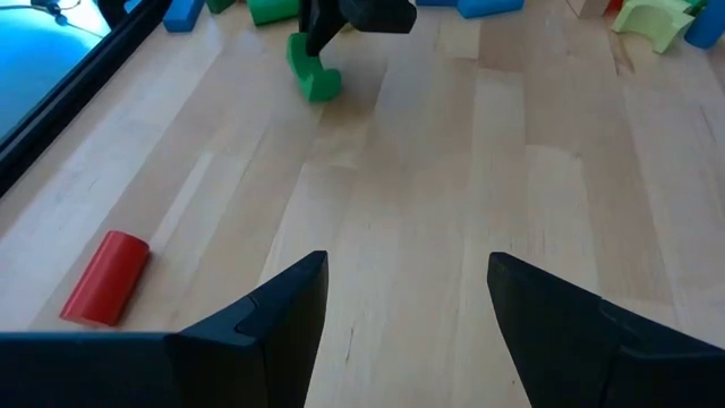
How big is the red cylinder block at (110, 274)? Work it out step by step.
Real size ≈ 6.0 cm
Edges: (87, 323), (130, 234)
Apparent size = √((130 − 87)² + (323 − 234)²) = 99 px
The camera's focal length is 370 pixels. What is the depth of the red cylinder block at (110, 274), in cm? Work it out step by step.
Distance = focal length × real size ÷ apparent size = 370 × 6.0 ÷ 99 = 22.4 cm
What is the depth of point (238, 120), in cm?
34.4
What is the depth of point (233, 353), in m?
0.051
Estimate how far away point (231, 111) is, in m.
0.351
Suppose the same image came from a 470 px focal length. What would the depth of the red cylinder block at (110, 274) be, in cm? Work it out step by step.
Distance = focal length × real size ÷ apparent size = 470 × 6.0 ÷ 99 = 28.5 cm
